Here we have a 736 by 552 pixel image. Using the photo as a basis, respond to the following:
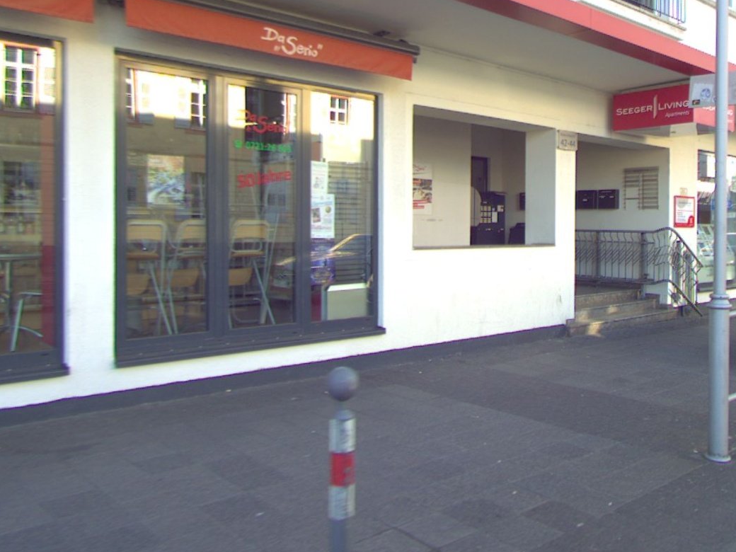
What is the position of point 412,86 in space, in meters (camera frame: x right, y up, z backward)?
(0.48, 1.93, -7.36)

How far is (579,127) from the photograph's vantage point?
30.3ft

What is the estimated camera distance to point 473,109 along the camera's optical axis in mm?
7983

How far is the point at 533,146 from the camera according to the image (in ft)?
30.5

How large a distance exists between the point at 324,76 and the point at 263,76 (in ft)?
2.08

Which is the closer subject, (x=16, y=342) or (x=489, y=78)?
(x=16, y=342)

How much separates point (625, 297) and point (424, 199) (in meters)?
3.53

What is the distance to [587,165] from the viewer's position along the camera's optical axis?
1211 cm

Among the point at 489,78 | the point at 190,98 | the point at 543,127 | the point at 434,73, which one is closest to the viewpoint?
the point at 434,73

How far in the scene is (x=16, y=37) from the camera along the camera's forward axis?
16.9ft

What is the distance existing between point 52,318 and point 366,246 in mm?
3045

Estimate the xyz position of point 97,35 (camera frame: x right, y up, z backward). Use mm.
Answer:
(-2042, 1766, -5447)

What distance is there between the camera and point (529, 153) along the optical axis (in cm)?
933

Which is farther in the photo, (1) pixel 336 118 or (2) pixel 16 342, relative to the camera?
(1) pixel 336 118

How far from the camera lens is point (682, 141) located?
436 inches

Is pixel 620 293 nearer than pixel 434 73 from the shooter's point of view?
No

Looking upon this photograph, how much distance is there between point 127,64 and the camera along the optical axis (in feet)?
18.4

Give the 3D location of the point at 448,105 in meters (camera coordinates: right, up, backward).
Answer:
(0.91, 1.85, -7.80)

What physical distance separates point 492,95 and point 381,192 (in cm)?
206

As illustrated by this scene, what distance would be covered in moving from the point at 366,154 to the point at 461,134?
12.3 feet

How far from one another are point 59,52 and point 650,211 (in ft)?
29.9

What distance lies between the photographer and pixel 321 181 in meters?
6.90

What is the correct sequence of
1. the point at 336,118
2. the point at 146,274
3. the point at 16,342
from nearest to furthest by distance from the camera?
the point at 16,342 < the point at 146,274 < the point at 336,118
